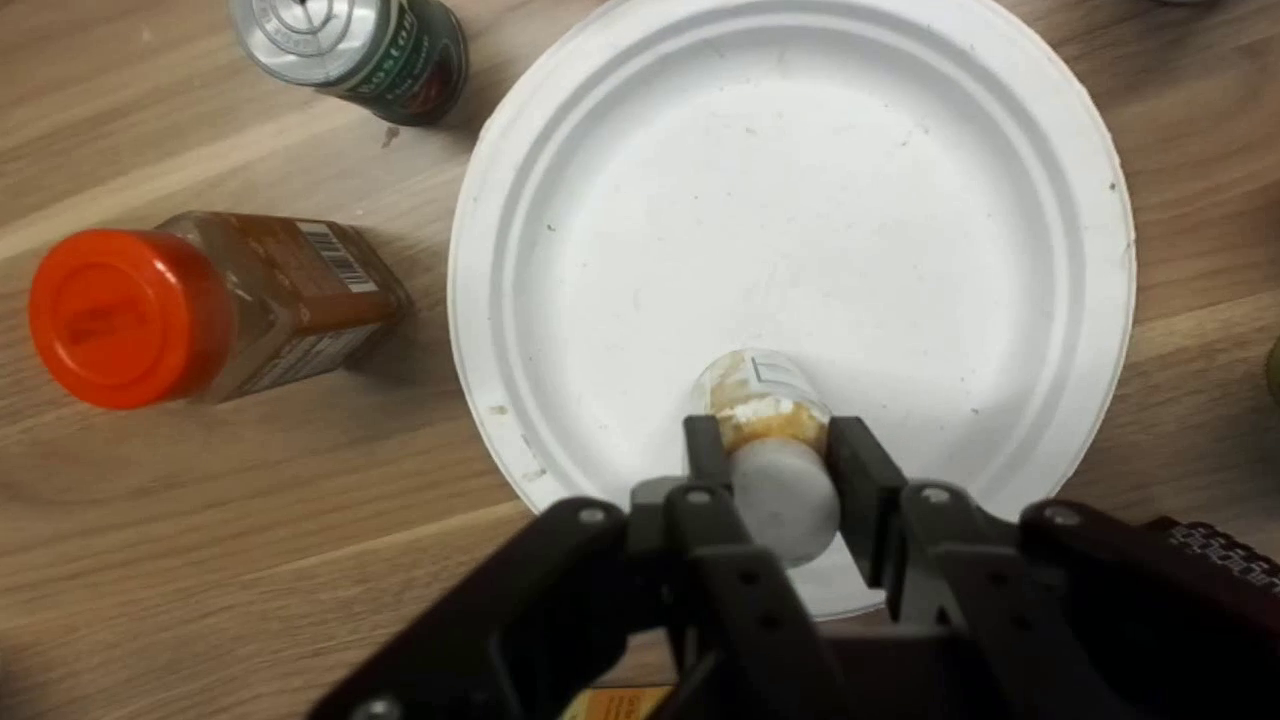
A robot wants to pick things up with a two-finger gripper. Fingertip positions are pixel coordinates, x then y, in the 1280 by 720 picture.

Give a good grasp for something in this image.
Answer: [[175, 172], [225, 443]]

